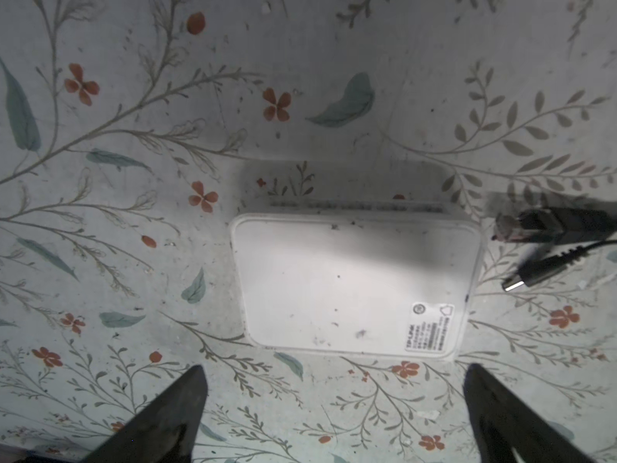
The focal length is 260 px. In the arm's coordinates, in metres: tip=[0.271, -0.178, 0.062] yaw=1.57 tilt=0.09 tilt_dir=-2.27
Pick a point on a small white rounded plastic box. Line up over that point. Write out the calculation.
Small white rounded plastic box: pixel (356, 282)
Where the gripper would land: (336, 321)
Offset right in the image ≈ 0.008 m
Offset up in the image ≈ 0.021 m
Image right, in the arm's axes = (cos(yaw), sin(yaw)) = (cos(1.57), sin(1.57)) = (0.001, 1.000)
Image up, in the arm's axes = (-sin(yaw), cos(yaw)) = (-1.000, 0.001)
Move = offset right × image right + offset up × image up = 0.008 × (0.001, 1.000) + 0.021 × (-1.000, 0.001) = (-0.021, 0.008) m
Goal = tip + move = (0.271, -0.178) + (-0.021, 0.008) = (0.250, -0.170) m
Length of the move = √((-0.021)² + 0.008²) = 0.022 m
Already lined up (within 0.02 m)? 0.022 ≥ 0.02, so no
